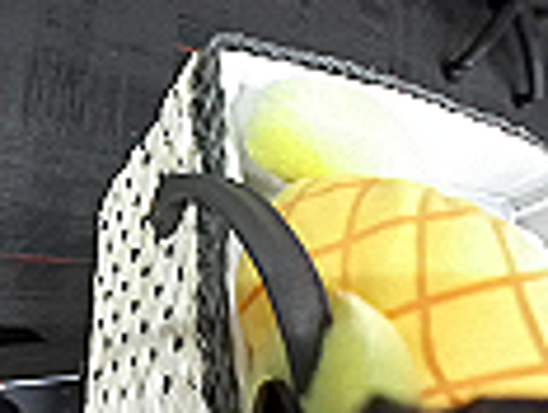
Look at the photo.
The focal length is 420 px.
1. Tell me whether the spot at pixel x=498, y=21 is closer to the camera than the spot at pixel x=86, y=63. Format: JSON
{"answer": false}
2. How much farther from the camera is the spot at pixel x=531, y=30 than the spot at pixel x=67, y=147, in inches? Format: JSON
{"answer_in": 30.3}
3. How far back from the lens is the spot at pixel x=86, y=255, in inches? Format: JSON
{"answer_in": 27.3}
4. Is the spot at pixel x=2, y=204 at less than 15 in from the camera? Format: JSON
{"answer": false}
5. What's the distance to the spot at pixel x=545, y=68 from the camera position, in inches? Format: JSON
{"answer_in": 70.7}
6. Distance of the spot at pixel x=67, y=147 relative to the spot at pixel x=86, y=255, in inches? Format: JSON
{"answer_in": 7.4}
